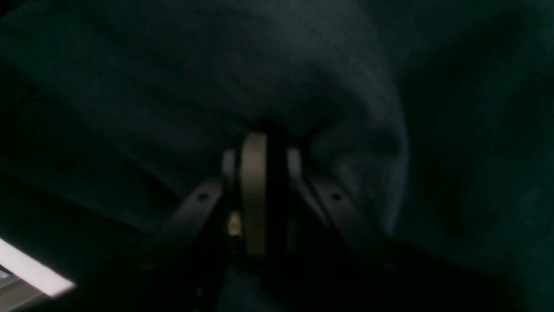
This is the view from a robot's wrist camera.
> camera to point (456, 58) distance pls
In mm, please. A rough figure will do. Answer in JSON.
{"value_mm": 111}
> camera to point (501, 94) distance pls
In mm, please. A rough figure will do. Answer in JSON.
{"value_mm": 109}
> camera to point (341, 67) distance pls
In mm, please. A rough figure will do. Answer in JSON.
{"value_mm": 108}
